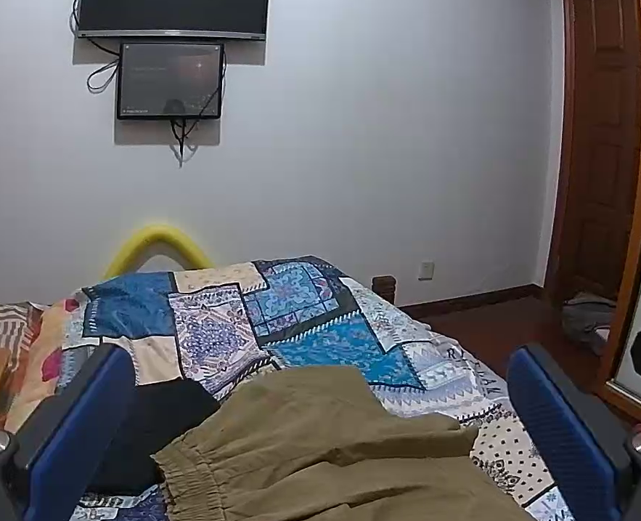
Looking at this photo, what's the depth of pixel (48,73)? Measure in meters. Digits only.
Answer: 1.345
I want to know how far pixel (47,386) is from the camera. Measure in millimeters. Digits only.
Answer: 661
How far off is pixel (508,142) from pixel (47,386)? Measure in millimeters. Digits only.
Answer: 2325
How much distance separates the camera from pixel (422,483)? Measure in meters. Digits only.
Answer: 0.407
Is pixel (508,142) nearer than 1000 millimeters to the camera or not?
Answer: No.
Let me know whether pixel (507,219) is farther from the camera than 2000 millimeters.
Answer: Yes.
